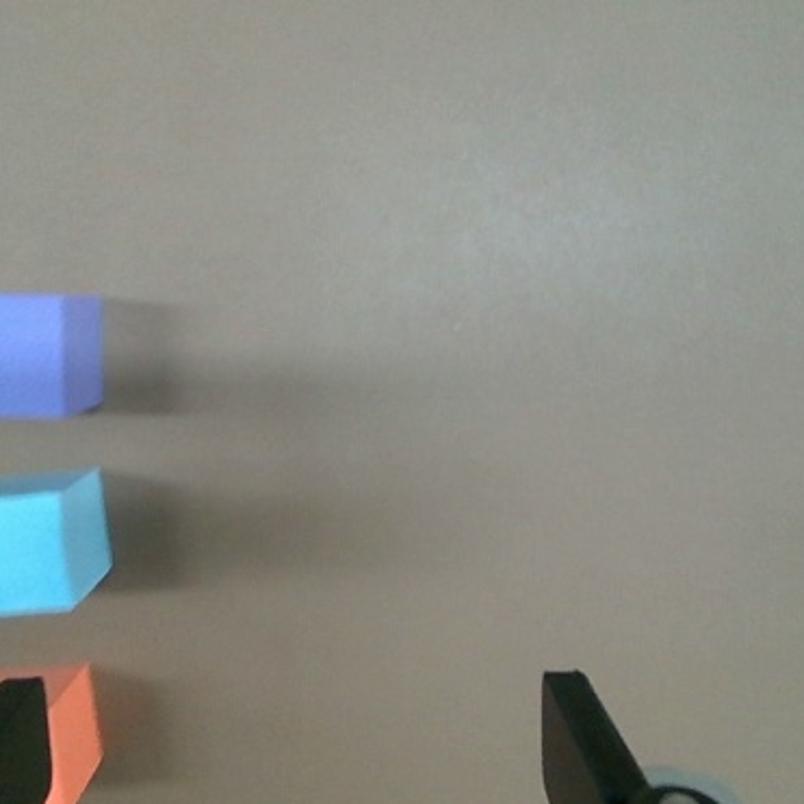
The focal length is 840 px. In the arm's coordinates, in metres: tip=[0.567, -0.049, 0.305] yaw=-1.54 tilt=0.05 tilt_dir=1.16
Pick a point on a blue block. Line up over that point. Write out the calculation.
Blue block: at (27, 545)
Where the gripper would land: (352, 440)
Offset right in the image ≈ -0.160 m
Offset up in the image ≈ -0.042 m
Image right, in the arm's axes = (cos(yaw), sin(yaw)) = (cos(-1.54), sin(-1.54)) = (0.031, -1.000)
Image up, in the arm's axes = (-sin(yaw), cos(yaw)) = (1.000, 0.031)
Move = offset right × image right + offset up × image up = -0.160 × (0.031, -1.000) + (-0.042) × (1.000, 0.031) = (-0.047, 0.159) m
Target = tip + move = (0.567, -0.049) + (-0.047, 0.159) = (0.520, 0.110) m
Distance to move = √((-0.047)² + 0.159²) = 0.166 m
Lined up before moving (within 0.02 m)? 0.166 ≥ 0.02, so no
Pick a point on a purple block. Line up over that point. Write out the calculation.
Purple block: at (18, 354)
Where the gripper would land: (352, 440)
Offset right in the image ≈ -0.160 m
Offset up in the image ≈ 0.053 m
Image right, in the arm's axes = (cos(yaw), sin(yaw)) = (cos(-1.54), sin(-1.54)) = (0.031, -1.000)
Image up, in the arm's axes = (-sin(yaw), cos(yaw)) = (1.000, 0.031)
Move = offset right × image right + offset up × image up = -0.160 × (0.031, -1.000) + 0.053 × (1.000, 0.031) = (0.048, 0.162) m
Target = tip + move = (0.567, -0.049) + (0.048, 0.162) = (0.615, 0.113) m
Distance to move = √(0.048² + 0.162²) = 0.169 m
Lined up before moving (within 0.02 m)? 0.169 ≥ 0.02, so no
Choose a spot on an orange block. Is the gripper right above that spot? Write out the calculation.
Orange block: at (68, 729)
Where the gripper would land: (352, 440)
Offset right in the image ≈ -0.154 m
Offset up in the image ≈ -0.151 m
Image right, in the arm's axes = (cos(yaw), sin(yaw)) = (cos(-1.54), sin(-1.54)) = (0.031, -1.000)
Image up, in the arm's axes = (-sin(yaw), cos(yaw)) = (1.000, 0.031)
Move = offset right × image right + offset up × image up = -0.154 × (0.031, -1.000) + (-0.151) × (1.000, 0.031) = (-0.156, 0.149) m
Target = tip + move = (0.567, -0.049) + (-0.156, 0.149) = (0.411, 0.100) m
Distance to move = √((-0.156)² + 0.149²) = 0.216 m
Lined up (within 0.02 m)? 0.216 ≥ 0.02, so no
